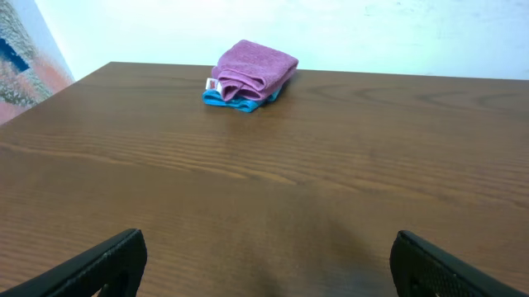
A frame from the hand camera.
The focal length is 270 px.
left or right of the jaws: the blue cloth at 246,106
left
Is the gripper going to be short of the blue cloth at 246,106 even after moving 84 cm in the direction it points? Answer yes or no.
no
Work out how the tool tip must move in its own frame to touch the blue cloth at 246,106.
3.5 cm left, then 6.6 cm down, then 38.0 cm forward
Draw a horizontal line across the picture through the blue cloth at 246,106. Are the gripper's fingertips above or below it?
below
